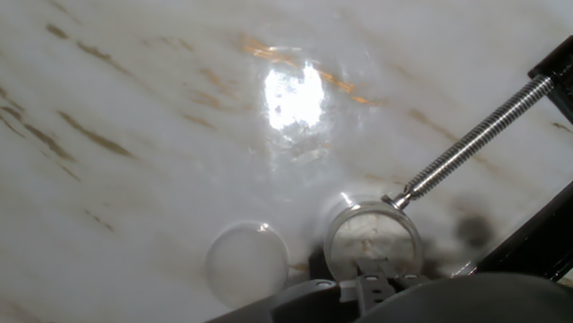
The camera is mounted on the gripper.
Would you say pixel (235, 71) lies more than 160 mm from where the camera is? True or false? True
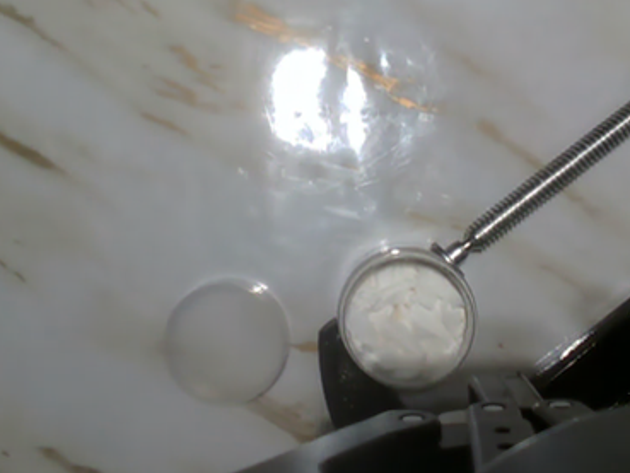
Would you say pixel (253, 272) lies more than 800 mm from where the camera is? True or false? False
